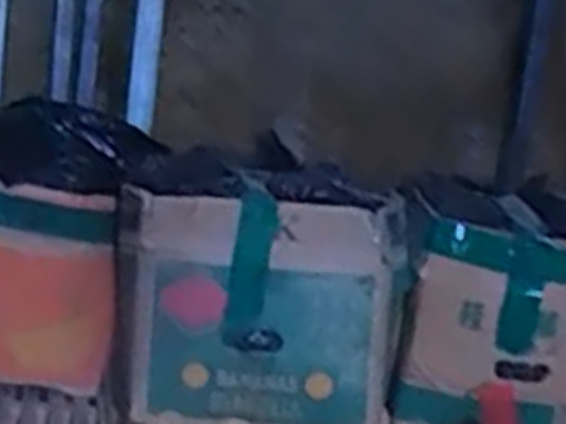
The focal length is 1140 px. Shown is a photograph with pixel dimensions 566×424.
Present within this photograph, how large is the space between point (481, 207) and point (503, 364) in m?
0.203

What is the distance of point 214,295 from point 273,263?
75mm

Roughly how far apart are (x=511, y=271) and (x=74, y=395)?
0.579 meters

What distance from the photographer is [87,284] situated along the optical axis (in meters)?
1.386

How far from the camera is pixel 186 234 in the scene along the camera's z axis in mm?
1280

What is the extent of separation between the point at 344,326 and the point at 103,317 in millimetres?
324

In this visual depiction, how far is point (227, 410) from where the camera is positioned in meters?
1.295

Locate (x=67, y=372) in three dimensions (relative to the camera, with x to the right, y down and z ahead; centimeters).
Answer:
(-27.1, 20.2, 141.6)

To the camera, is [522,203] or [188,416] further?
[522,203]

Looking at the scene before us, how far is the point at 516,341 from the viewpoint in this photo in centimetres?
135.6

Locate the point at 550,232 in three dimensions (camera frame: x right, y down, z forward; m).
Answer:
(0.317, 0.025, 1.363)

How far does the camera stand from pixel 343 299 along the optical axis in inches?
49.60

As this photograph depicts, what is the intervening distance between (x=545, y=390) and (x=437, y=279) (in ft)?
0.615

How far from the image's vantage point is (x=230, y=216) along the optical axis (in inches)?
50.07

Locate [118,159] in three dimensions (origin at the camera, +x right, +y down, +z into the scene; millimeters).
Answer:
(-211, -68, 1467)

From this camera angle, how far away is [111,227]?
4.529 feet

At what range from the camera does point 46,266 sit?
4.494ft

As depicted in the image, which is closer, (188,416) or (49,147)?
(188,416)

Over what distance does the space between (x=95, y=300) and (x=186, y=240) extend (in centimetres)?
18.5

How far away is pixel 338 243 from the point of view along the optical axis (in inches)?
49.98
